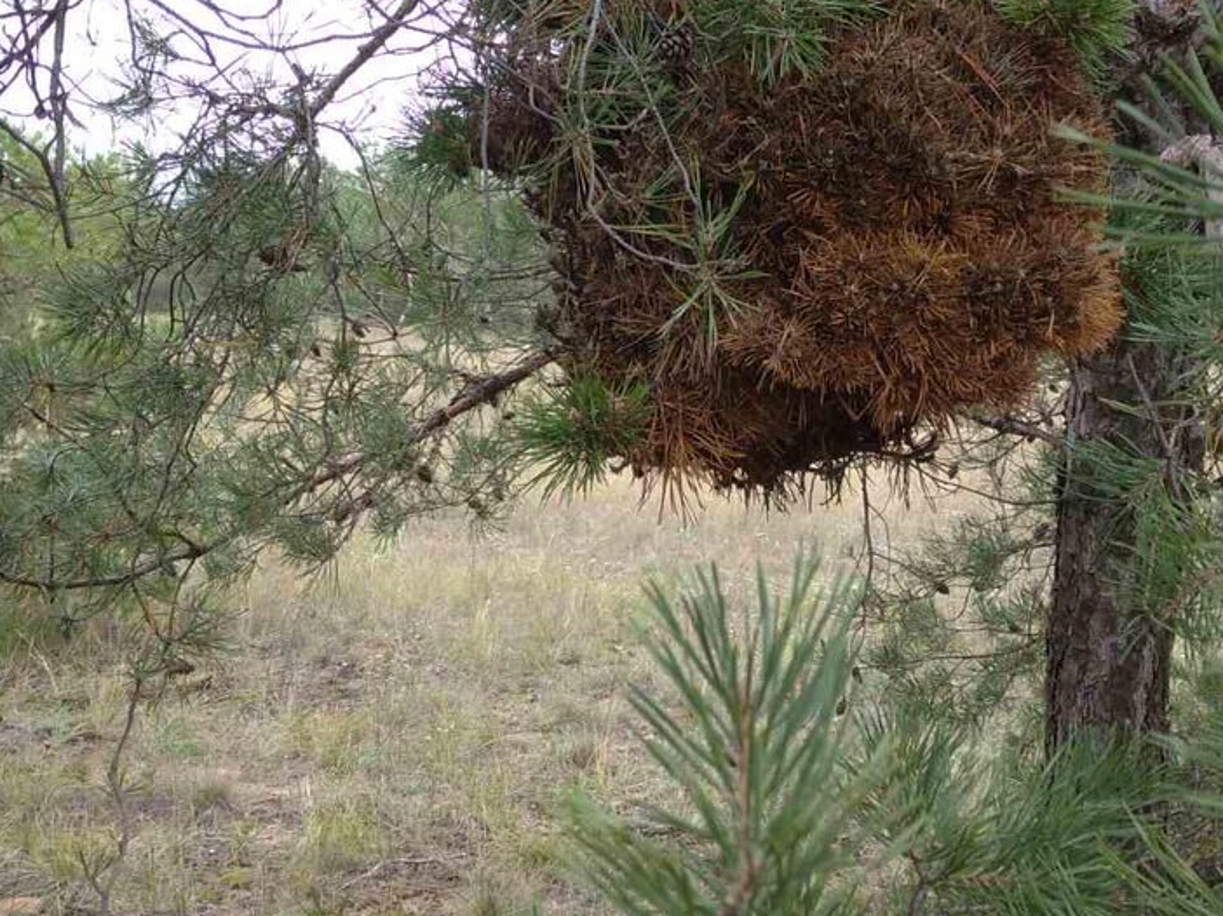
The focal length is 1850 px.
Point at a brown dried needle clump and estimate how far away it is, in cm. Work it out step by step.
Location: (798, 213)
Endpoints: (466, 150), (1112, 276)
Size in pixels = √((1112 − 466)² + (276 − 150)²) = 658 px
True size ≈ 38.0 cm
Depth = focal length × true size ÷ size in pixels = 1850 × 38.0 ÷ 658 = 106.8 cm
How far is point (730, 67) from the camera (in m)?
1.07
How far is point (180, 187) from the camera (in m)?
1.39
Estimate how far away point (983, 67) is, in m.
1.08
